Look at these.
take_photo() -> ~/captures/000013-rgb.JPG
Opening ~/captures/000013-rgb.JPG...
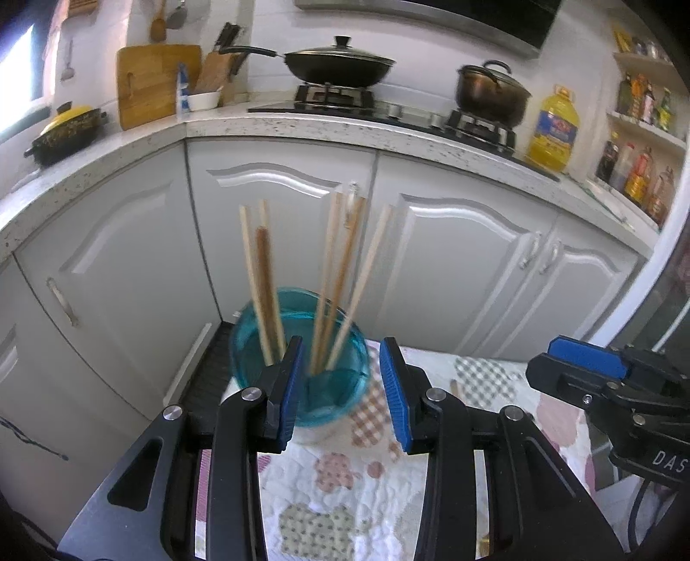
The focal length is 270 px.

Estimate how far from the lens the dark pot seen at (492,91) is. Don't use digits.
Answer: forty-seven centimetres
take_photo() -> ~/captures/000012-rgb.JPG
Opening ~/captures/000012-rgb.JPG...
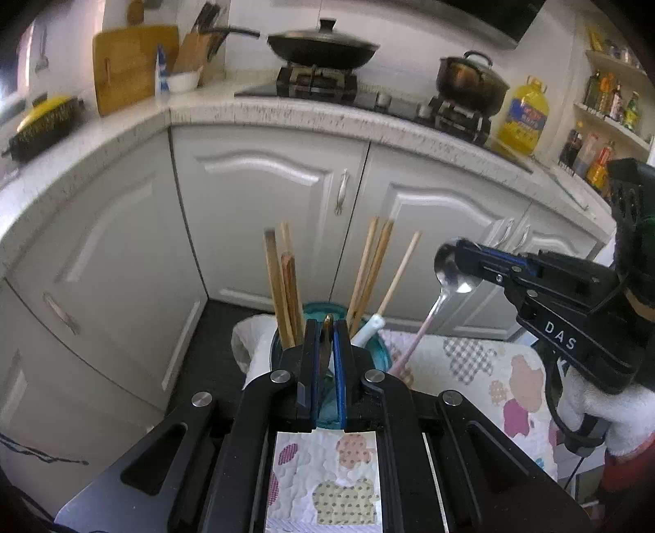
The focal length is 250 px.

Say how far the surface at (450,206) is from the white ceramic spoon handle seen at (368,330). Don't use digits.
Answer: forty-three centimetres
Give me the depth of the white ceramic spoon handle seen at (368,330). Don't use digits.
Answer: twenty-three centimetres
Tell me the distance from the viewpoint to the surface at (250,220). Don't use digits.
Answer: sixty-one centimetres
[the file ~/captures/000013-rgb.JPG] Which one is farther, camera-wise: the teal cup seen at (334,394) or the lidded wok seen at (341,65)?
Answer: the lidded wok
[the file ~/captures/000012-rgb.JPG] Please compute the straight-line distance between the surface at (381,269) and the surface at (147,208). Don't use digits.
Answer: sixty-two centimetres
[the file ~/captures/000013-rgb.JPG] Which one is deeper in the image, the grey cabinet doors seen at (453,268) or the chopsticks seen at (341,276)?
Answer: the grey cabinet doors
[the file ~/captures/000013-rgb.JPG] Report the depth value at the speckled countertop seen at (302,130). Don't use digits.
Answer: forty-three centimetres
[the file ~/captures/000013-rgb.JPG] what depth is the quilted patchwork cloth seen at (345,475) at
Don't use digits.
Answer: twenty-four centimetres
